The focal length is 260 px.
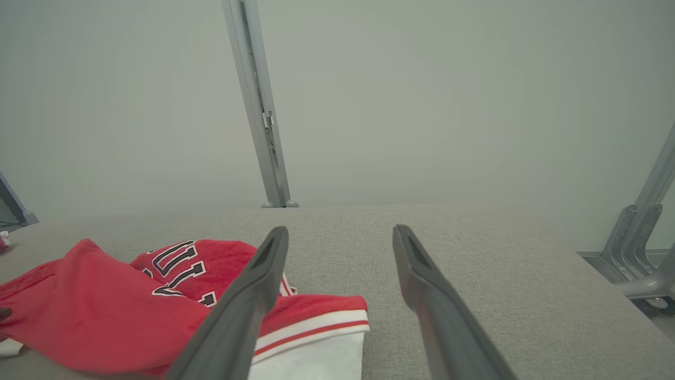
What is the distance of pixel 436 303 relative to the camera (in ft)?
0.25

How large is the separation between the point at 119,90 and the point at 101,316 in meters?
0.68

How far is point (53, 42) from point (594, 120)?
4.309 feet

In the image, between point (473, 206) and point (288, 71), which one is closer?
point (473, 206)

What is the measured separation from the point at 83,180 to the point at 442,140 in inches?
42.70

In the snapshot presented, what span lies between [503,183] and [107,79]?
1049 millimetres

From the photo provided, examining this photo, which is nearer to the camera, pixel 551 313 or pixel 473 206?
pixel 551 313

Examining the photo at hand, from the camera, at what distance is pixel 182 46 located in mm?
608

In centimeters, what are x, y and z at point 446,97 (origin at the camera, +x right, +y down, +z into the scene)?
(25.3, -21.1, 59.1)

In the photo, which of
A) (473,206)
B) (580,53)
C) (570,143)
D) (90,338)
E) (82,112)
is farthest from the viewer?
(82,112)

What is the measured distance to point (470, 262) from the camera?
0.31m

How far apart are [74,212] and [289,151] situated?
32.44 inches

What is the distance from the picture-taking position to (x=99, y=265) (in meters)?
0.29

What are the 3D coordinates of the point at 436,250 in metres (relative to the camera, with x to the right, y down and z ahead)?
(0.129, 0.076, 0.333)

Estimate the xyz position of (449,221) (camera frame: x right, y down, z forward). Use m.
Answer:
(0.176, 0.047, 0.402)

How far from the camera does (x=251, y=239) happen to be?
0.38 meters

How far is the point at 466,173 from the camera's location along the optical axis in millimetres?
661

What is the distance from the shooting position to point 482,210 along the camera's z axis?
16.95 inches

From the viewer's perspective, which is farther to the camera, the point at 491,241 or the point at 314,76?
the point at 314,76

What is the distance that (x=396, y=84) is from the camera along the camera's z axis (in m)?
0.60

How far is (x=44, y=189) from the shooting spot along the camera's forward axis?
0.85m

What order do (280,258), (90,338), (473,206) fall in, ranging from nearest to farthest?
(280,258) → (90,338) → (473,206)

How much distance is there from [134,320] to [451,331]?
262mm
